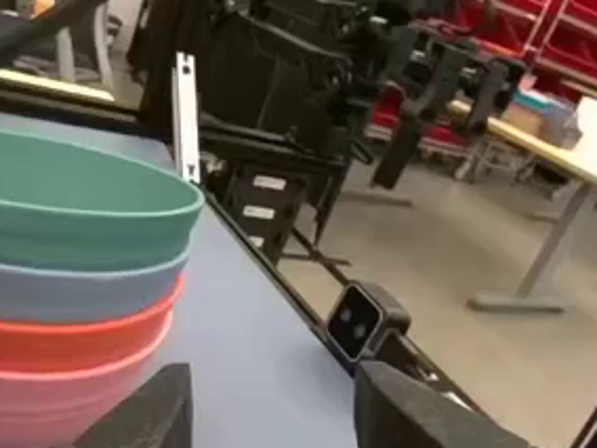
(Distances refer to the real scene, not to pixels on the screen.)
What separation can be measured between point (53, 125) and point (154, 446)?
2.445ft

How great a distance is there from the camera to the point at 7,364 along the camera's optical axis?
237 mm

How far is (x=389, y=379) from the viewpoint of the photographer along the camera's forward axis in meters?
0.098

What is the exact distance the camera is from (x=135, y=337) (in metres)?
0.268

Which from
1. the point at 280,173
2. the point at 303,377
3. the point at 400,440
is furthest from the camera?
the point at 280,173

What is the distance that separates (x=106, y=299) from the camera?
0.813 ft

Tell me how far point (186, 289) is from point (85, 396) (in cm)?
23.9

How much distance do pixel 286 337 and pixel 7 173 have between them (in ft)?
0.778

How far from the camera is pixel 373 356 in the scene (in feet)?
1.548

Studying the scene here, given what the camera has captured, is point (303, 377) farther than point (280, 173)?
No

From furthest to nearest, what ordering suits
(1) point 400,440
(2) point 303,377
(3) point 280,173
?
(3) point 280,173, (2) point 303,377, (1) point 400,440

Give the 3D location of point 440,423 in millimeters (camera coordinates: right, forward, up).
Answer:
(17, 82, -24)

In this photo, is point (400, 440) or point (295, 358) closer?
point (400, 440)

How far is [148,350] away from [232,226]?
0.360m

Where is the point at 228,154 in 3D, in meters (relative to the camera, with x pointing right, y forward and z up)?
(-0.088, 0.824, 0.083)

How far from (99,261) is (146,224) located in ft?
0.072

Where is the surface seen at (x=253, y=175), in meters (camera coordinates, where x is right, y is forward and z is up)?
(-0.059, 0.846, 0.059)

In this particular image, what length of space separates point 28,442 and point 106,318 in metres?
0.065

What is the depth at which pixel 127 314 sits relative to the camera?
0.260 m

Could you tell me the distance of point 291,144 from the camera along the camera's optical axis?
2.962 ft

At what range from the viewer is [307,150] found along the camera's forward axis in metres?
0.909

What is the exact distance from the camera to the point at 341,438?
1.329 ft
